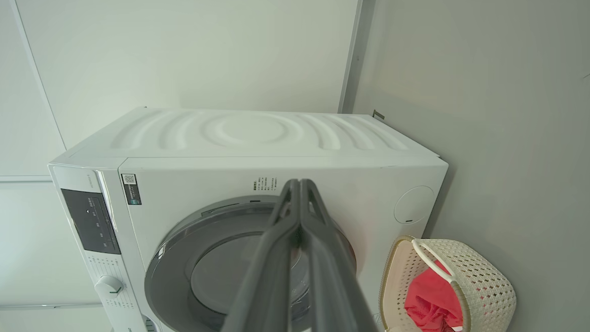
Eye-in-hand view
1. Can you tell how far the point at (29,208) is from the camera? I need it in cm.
About 97.1 centimetres from the camera.
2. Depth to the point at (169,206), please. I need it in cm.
Estimated at 47.0 centimetres.
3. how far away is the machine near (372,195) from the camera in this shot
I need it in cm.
It's about 51.5 centimetres away.
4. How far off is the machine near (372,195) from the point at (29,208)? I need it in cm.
Looks like 135.8 centimetres.
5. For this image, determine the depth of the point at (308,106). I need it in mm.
Looks like 1010 millimetres.
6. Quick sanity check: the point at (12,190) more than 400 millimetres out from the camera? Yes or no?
yes
